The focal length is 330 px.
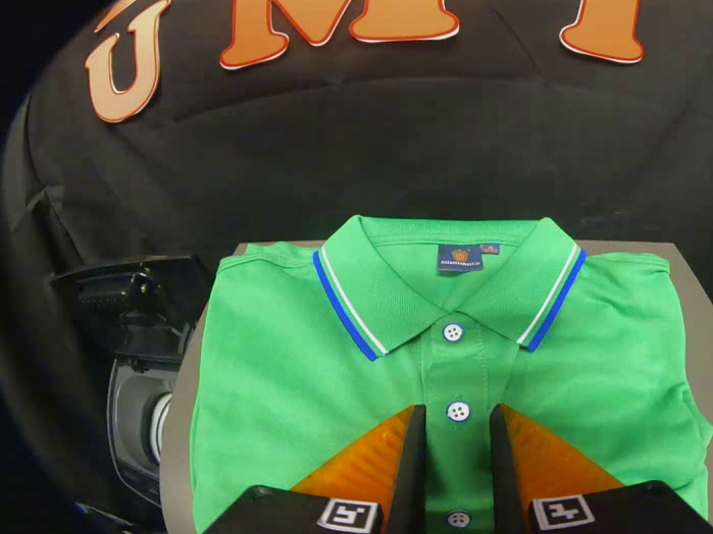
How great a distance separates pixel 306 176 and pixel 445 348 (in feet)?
1.673

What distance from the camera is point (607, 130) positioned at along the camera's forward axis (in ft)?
1.349

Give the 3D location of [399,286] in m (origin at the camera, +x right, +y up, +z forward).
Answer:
(0.025, -0.013, 0.192)

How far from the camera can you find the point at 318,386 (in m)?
0.170

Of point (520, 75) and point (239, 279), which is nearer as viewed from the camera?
point (239, 279)

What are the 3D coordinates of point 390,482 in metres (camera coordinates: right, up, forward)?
(0.004, -0.077, 0.082)

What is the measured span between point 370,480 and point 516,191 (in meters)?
0.609

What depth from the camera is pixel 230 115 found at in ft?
1.659

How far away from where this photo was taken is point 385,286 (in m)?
0.194

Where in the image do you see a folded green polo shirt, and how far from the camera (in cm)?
(286, 383), 17.5 cm

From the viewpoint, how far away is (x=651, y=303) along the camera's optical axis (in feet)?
0.468

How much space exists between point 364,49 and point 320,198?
32.4 centimetres

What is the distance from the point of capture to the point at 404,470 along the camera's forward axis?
8.9cm

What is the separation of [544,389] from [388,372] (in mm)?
83

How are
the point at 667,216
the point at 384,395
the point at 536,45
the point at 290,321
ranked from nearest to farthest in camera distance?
the point at 384,395 → the point at 290,321 → the point at 536,45 → the point at 667,216

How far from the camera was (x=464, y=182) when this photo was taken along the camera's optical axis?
563mm

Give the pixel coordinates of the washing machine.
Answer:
(138, 383)

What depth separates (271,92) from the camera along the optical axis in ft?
1.539

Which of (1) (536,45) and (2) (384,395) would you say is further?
(1) (536,45)
